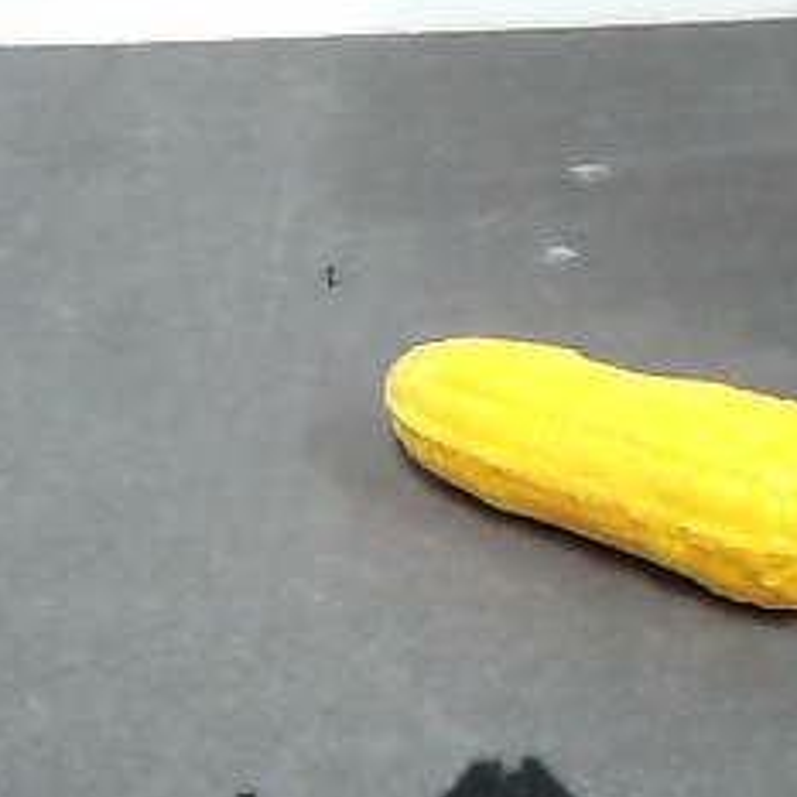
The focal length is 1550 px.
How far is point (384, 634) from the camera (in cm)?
34.7
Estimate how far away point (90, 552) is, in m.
0.379
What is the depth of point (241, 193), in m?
0.574
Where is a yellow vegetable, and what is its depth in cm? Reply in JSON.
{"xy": [637, 466], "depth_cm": 34.3}
